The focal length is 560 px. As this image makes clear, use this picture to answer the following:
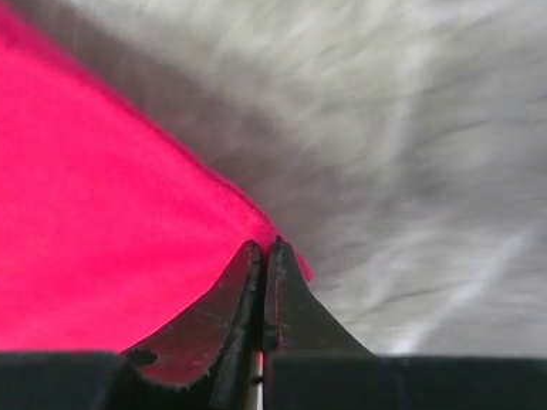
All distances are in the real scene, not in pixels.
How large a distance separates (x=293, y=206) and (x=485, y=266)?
0.065 meters

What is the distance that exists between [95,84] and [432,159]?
0.104 m

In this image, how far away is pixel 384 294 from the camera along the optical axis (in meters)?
0.188

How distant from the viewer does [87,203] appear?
0.182 metres

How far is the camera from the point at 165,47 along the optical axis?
0.540ft

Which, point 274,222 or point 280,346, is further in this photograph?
point 274,222

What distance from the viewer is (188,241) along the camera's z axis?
179mm

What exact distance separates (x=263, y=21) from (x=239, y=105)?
2.6 centimetres

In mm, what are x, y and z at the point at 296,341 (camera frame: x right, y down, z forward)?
(3, 20, 83)

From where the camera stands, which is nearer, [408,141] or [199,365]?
[199,365]

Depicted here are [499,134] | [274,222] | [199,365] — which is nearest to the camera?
[199,365]

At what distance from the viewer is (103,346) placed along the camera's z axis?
0.669ft

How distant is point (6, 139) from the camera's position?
7.00 inches

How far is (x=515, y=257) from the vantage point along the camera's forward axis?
177mm

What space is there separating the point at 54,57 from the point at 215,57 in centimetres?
4.8

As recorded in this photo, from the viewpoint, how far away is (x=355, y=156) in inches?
6.71

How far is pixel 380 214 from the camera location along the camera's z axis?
17.7cm

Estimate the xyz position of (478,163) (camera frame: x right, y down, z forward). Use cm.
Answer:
(6.2, -1.2, 16.7)

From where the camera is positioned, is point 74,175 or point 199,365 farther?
point 74,175

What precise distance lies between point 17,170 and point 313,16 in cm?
10.6

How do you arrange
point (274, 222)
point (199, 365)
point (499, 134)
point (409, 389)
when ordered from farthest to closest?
point (274, 222) → point (499, 134) → point (199, 365) → point (409, 389)

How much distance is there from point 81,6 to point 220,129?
54mm

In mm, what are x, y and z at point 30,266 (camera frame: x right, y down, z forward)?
(-84, 21, 195)
